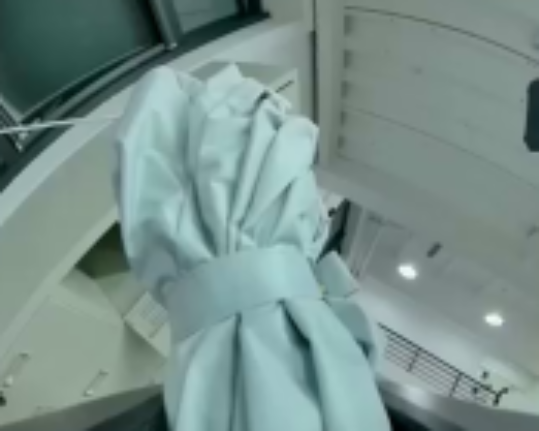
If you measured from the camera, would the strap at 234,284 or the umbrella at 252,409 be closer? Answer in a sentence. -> For the strap at 234,284 versus the umbrella at 252,409, closer to the camera is the umbrella.
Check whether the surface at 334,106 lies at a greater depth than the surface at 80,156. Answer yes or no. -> yes
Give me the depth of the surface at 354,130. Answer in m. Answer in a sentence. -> From where the picture was taken, the surface at 354,130 is about 2.027 metres away.
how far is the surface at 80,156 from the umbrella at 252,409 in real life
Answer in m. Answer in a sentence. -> The real-world distance between the umbrella at 252,409 and the surface at 80,156 is approximately 0.851 metres.
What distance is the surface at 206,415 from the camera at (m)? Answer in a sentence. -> The scene depth at the surface at 206,415 is 0.054 metres.
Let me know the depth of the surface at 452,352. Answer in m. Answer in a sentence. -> The surface at 452,352 is at a depth of 4.705 metres.
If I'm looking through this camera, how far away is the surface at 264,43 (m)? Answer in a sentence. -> In this image, the depth of the surface at 264,43 is roughly 1.195 metres.
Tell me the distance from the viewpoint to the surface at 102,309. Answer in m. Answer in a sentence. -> The camera is separated from the surface at 102,309 by 0.527 metres.
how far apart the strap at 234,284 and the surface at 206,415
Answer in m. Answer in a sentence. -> The distance from the strap at 234,284 to the surface at 206,415 is 0.040 metres.
